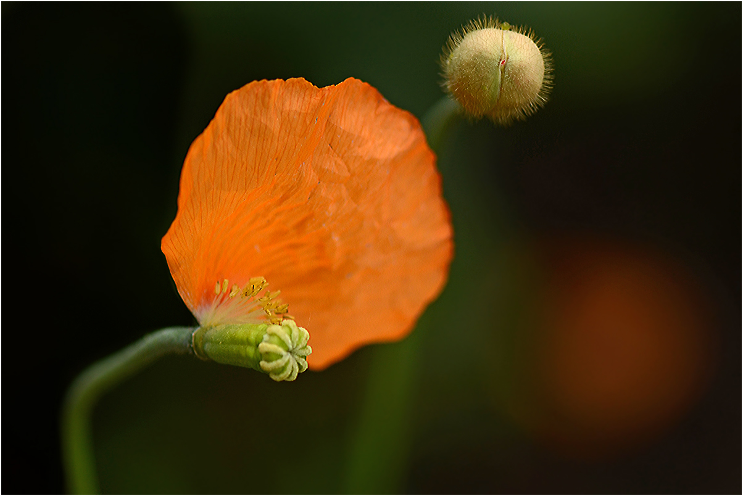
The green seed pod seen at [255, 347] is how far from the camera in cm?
12.5 centimeters, roughly.
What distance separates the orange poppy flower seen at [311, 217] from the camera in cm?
I'd say 13.8 centimeters.
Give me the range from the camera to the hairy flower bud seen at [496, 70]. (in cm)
Around 12.8 centimeters.
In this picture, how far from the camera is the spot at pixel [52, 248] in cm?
About 18.0 centimeters from the camera.
